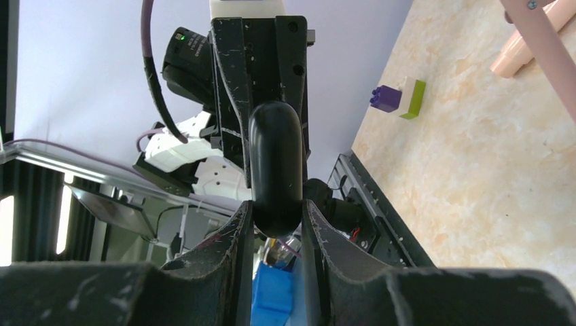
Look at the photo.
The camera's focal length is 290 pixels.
- the point at (549, 216) or the point at (111, 213) in front: The point at (549, 216).
- distance camera to the point at (557, 84): 17.4 cm.
- z offset the point at (57, 159) from the point at (475, 87): 47.6 cm.
- the point at (405, 163) depth (from camera): 50.9 cm.
- the point at (518, 112) range from camera: 31.0 cm.
